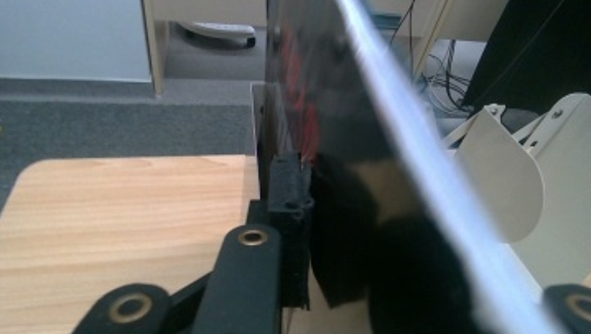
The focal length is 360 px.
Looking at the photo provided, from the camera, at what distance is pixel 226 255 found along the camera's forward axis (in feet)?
0.224

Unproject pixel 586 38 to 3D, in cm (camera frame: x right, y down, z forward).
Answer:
(101.9, -45.0, 127.4)

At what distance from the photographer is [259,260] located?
0.067 metres

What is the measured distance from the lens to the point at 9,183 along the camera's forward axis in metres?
1.072

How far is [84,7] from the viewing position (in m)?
1.203

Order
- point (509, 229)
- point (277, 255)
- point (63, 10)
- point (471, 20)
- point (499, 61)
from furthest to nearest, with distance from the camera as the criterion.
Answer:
1. point (471, 20)
2. point (499, 61)
3. point (63, 10)
4. point (509, 229)
5. point (277, 255)

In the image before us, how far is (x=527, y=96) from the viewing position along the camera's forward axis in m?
1.442

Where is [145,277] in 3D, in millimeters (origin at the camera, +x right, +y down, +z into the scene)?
(-131, 96, 307)

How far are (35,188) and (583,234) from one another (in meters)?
0.525

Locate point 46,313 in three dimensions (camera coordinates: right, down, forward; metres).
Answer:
(-0.196, 0.115, 0.273)

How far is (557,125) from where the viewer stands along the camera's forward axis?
34.1 cm

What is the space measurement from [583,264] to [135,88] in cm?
152.3

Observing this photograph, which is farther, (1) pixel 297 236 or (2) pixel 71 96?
(2) pixel 71 96

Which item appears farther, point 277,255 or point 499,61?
point 499,61

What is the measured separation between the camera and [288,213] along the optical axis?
0.082 m

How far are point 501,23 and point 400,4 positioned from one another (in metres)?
0.376

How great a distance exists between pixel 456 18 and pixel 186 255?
5.363 ft

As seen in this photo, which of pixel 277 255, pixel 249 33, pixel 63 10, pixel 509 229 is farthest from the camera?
pixel 249 33

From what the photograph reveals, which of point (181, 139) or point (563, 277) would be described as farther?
point (181, 139)

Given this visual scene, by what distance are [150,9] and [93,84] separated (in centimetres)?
40.6

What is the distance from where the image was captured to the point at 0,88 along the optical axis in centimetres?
133.1

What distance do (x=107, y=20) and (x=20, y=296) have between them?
125.1cm

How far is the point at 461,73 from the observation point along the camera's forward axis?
193.8 centimetres
